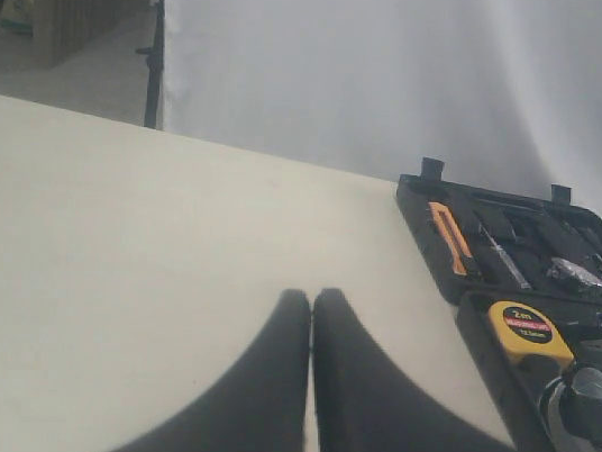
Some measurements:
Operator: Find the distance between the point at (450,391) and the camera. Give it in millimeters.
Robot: 382
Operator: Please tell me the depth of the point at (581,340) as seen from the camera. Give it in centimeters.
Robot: 42.5
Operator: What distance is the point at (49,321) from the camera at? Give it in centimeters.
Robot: 35.7
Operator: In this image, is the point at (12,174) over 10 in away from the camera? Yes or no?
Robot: Yes.
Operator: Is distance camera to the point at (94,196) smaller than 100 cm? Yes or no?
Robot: Yes.
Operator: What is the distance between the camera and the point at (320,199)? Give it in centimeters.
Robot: 58.0
